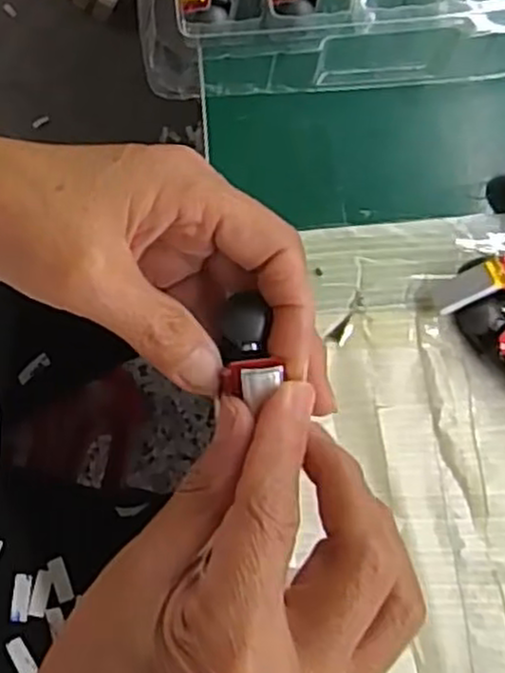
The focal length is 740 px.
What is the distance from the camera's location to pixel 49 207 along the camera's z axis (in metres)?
0.220

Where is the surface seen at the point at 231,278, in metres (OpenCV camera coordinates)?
(-0.009, -0.021, 0.259)

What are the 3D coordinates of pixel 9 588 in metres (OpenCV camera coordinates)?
(-0.154, 0.155, 0.458)

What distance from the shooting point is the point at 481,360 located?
1.188ft

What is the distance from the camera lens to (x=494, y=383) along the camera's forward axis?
0.362 m

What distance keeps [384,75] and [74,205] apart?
215 millimetres

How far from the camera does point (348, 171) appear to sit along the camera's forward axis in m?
0.372

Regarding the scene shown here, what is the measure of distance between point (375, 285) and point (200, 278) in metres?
0.124

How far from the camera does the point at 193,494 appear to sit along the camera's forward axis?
235 mm

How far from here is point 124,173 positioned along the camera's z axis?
229mm

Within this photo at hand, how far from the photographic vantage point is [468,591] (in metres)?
0.349

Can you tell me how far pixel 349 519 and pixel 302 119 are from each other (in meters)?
0.221

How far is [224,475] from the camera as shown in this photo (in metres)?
0.232

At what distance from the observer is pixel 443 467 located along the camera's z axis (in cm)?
35.7

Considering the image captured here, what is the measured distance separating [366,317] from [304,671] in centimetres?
18.7

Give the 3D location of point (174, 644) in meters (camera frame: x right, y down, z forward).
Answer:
(-0.022, 0.082, 0.203)
